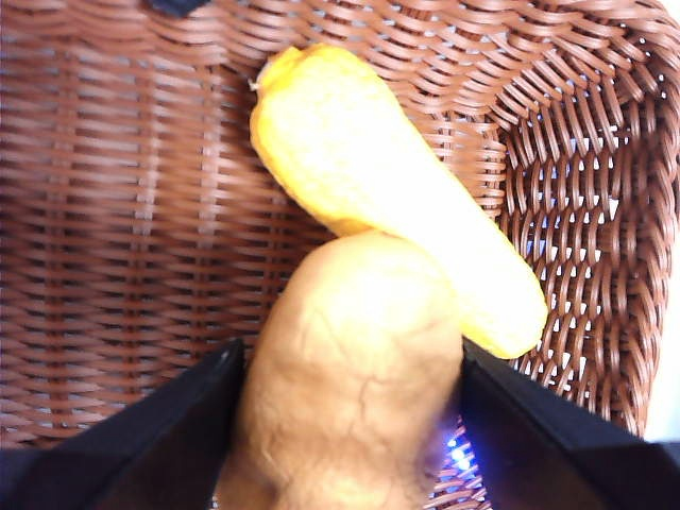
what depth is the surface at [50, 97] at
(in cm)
About 17.1 cm
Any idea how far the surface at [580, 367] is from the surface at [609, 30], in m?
About 0.131 m
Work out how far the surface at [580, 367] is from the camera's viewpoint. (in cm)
About 20.5 cm
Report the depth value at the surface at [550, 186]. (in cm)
About 21.0 cm
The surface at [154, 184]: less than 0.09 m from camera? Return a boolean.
False
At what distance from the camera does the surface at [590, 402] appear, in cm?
About 20.0 cm
